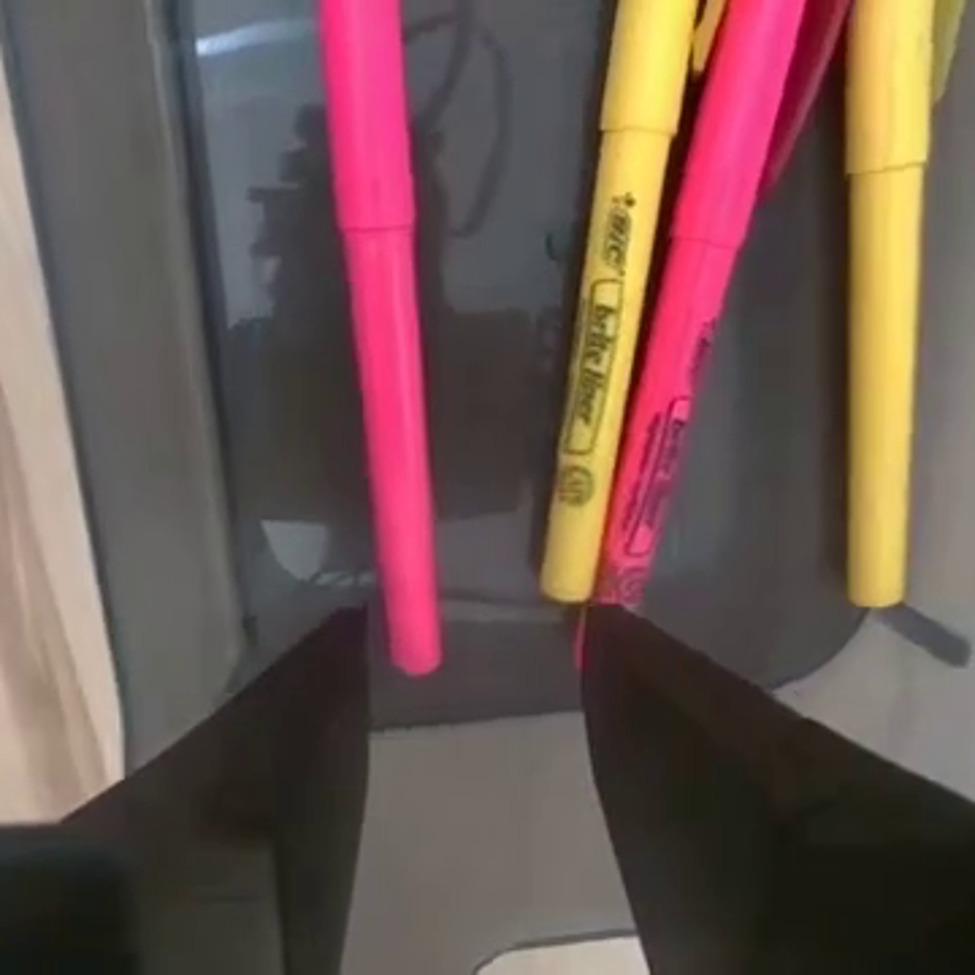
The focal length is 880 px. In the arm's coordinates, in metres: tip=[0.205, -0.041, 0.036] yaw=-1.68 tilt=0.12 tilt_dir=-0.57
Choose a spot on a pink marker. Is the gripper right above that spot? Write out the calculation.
Pink marker: pixel (396, 510)
Spot straight below the gripper: (442, 522)
Error right in the image ~ -0.009 m
Error up in the image ~ 0.007 m
Image right, in the arm's axes = (cos(yaw), sin(yaw)) = (cos(-1.68), sin(-1.68)) = (-0.109, -0.994)
Image up, in the arm's axes = (-sin(yaw), cos(yaw)) = (0.994, -0.109)
Move = error right * image right + error up * image up = -0.009 * (-0.109, -0.994) + 0.007 * (0.994, -0.109) = (0.008, 0.008) m
Target = tip + move = (0.205, -0.041) + (0.008, 0.008) = (0.213, -0.033) m
Length of the move = sqrt(0.008**2 + 0.008**2) = 0.011 m
Lined up (within 0.02 m)? 0.011 < 0.02, so yes
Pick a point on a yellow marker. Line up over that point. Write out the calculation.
Yellow marker: pixel (632, 215)
Spot straight below the gripper: (442, 522)
Error right in the image ~ 0.027 m
Error up in the image ~ 0.053 m
Image right, in the arm's axes = (cos(yaw), sin(yaw)) = (cos(-1.68), sin(-1.68)) = (-0.109, -0.994)
Image up, in the arm's axes = (-sin(yaw), cos(yaw)) = (0.994, -0.109)
Move = error right * image right + error up * image up = 0.027 * (-0.109, -0.994) + 0.053 * (0.994, -0.109) = (0.050, -0.033) m
Target = tip + move = (0.205, -0.041) + (0.050, -0.033) = (0.255, -0.074) m
Length of the move = sqrt(0.050**2 + (-0.033)**2) = 0.060 m
Already lined up (within 0.02 m)? 0.060 >= 0.02, so no
